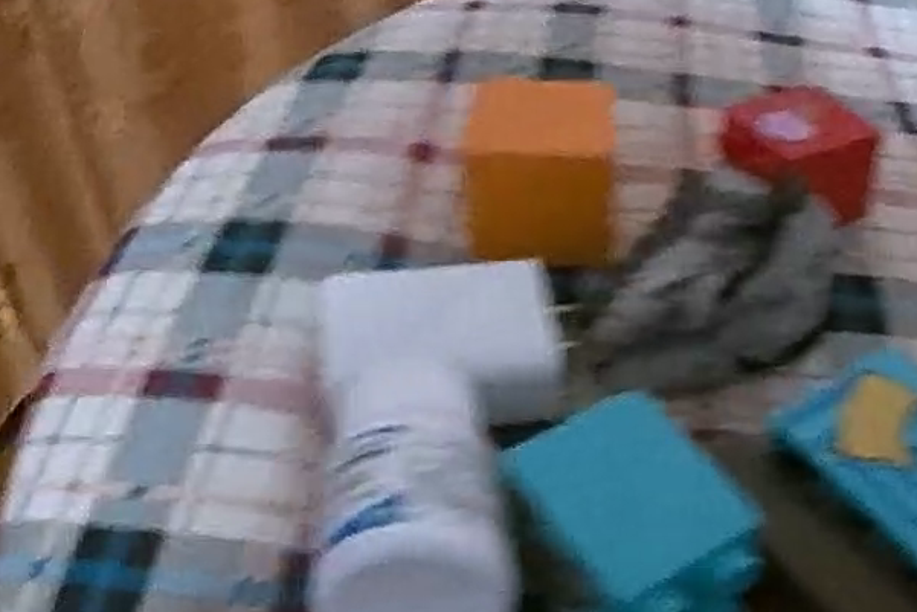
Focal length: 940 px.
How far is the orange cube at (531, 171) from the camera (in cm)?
23.7
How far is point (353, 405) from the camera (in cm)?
18.9
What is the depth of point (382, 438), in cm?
17.1
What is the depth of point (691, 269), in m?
0.205
